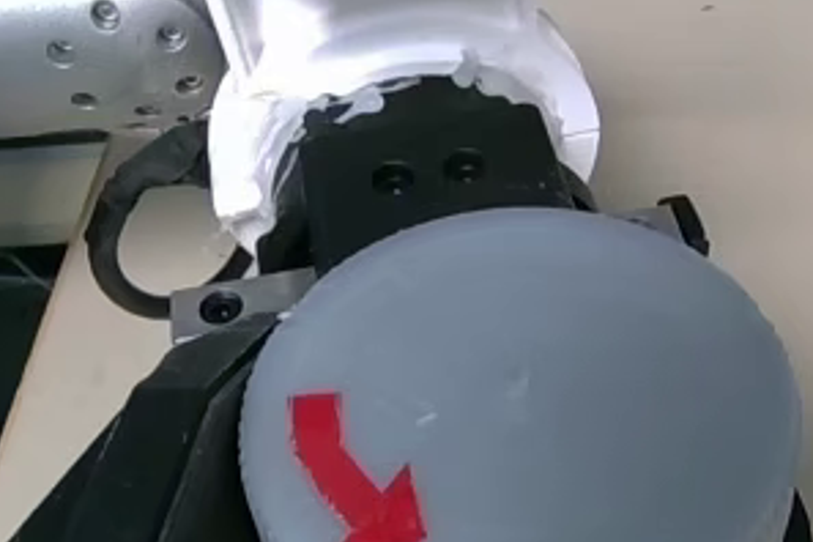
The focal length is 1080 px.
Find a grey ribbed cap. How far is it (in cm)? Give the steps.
Location: (524, 458)
Opposite edges: (241, 429), (792, 476)
Span in the image = √((792 − 241)² + (476 − 429)²) = 553 px
Real span ≈ 4.9 cm
Depth = focal length × real span ÷ span in the image = 1080 × 4.9 ÷ 553 = 9.6 cm
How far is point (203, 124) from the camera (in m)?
0.205
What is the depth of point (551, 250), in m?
0.112
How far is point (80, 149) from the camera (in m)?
1.093
